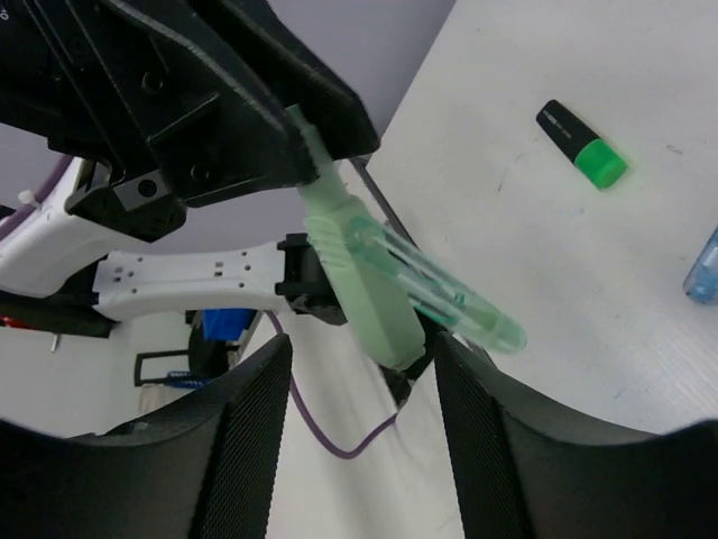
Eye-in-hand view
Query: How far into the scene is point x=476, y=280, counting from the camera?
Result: ~43.5 centimeters.
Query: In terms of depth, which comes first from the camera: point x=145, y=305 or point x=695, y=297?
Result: Point x=695, y=297.
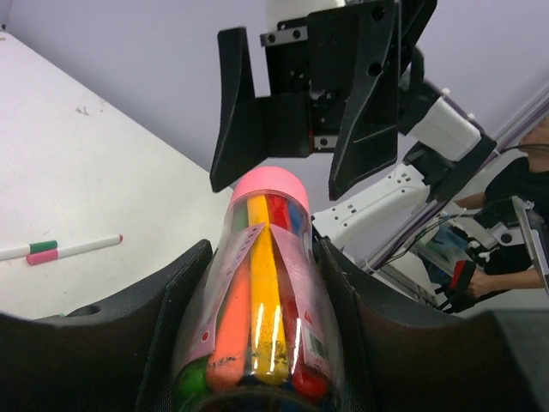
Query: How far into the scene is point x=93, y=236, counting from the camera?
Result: ~46.5 centimeters.
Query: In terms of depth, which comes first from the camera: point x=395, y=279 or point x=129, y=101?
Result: Point x=129, y=101.
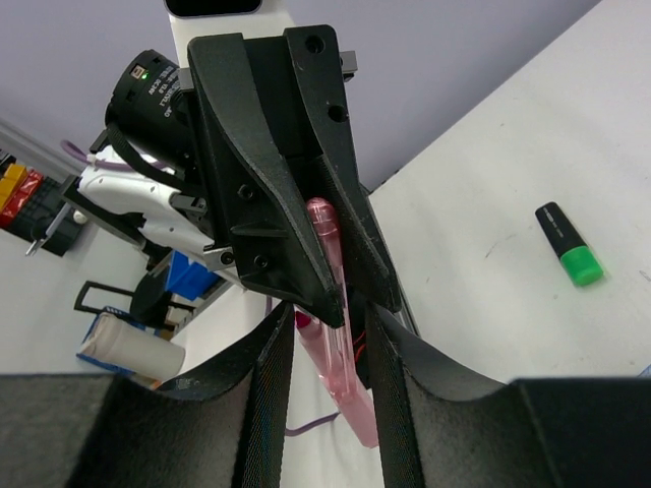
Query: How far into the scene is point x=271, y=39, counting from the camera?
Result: ~16.0 centimeters.
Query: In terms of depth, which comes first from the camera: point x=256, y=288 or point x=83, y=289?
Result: Point x=256, y=288.
